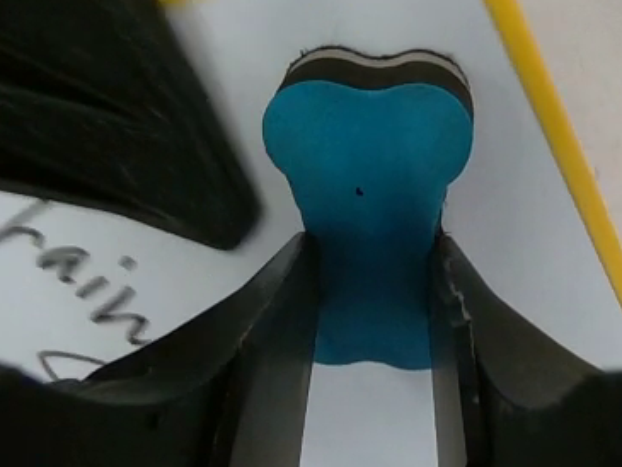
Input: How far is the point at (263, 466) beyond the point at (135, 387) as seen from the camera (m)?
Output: 0.022
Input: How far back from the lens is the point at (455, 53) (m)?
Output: 0.129
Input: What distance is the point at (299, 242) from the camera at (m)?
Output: 0.135
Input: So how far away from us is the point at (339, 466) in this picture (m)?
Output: 0.214
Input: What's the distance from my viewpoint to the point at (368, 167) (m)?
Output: 0.121
